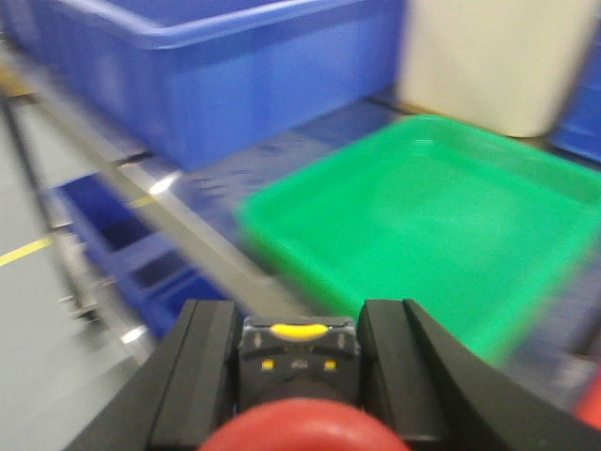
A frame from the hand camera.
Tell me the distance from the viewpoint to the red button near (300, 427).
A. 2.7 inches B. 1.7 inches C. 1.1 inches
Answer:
A. 2.7 inches
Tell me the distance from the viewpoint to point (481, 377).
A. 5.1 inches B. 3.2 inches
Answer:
B. 3.2 inches
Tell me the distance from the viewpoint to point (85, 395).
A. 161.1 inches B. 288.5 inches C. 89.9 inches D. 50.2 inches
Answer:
D. 50.2 inches
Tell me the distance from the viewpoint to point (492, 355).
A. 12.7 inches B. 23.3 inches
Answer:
A. 12.7 inches
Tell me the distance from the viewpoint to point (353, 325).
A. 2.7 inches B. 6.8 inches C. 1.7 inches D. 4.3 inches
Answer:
D. 4.3 inches
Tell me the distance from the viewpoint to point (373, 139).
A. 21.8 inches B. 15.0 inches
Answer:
A. 21.8 inches
